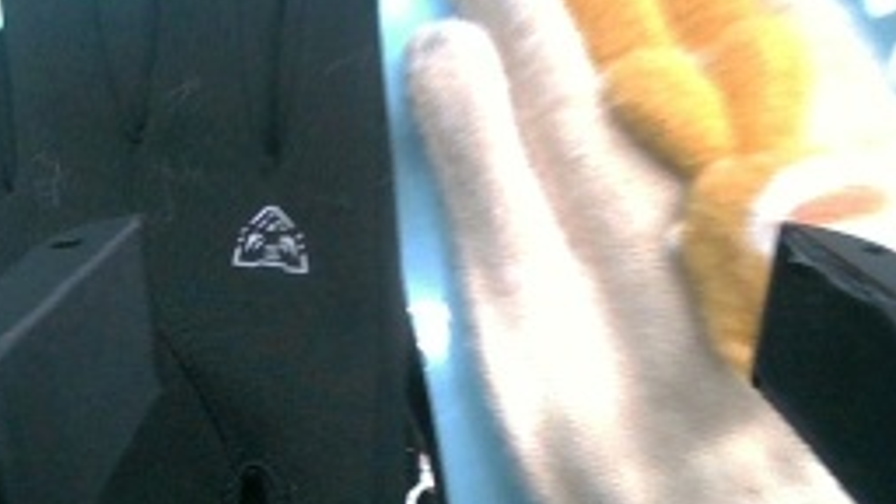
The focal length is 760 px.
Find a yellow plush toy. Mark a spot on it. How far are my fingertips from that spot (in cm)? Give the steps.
Where the fingertips would meet: pixel (477, 294), depth ~ 11.2 cm
Yellow plush toy: pixel (736, 89), depth ~ 13.9 cm
Ahead = object depth - fingertip depth = 13.9 - 11.2 = 2.7 cm
Right of the fingertips ~ 5.0 cm
Down from the fingertips ~ -3.7 cm
Total distance = sqrt(ahead**2 + right**2 + down**2) = sqrt(2.7**2 + 5.0**2 + (-3.7)**2) = 6.8 cm
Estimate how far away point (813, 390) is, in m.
0.086
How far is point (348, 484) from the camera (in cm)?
13.8
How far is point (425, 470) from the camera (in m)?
0.148
